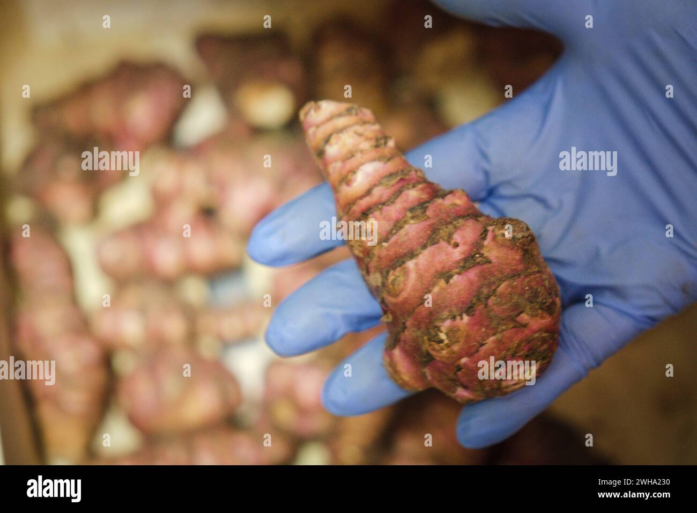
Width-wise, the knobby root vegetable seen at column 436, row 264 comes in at 2 in.
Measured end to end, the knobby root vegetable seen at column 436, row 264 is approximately 4 in.
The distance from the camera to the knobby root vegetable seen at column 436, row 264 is 9 in.
